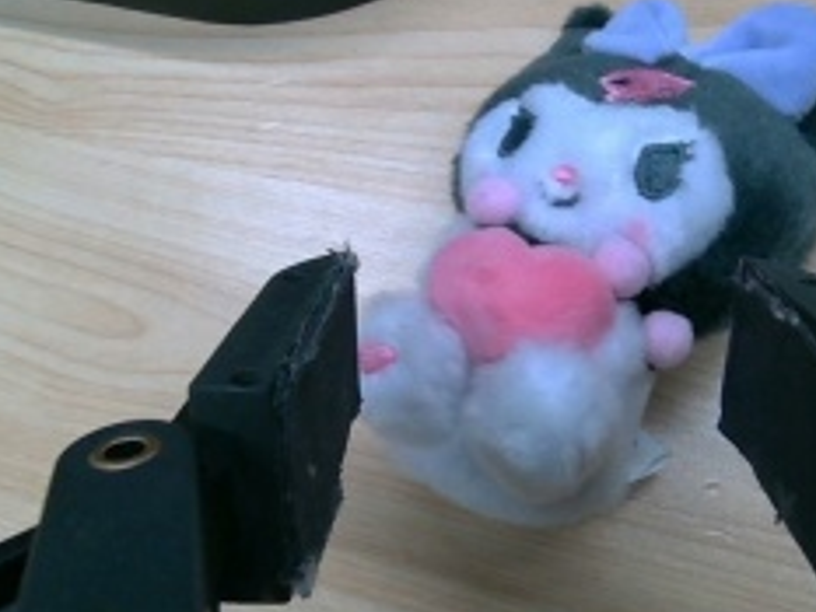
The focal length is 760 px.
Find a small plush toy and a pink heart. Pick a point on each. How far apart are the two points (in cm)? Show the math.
Small plush toy: at (667, 155), depth ≈ 13.9 cm
Pink heart: at (516, 292), depth ≈ 12.5 cm
Difference across the image ≈ 3.7 cm
Depth difference = 13.9 - 12.5 = 1.4 cm
Straight-line distance = sqrt(difference across the image^2 + depth difference^2) = sqrt(3.7^2 + 1.4^2) = 4.0 cm
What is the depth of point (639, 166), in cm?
13.9
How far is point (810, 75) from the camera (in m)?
0.15
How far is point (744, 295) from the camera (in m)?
0.10
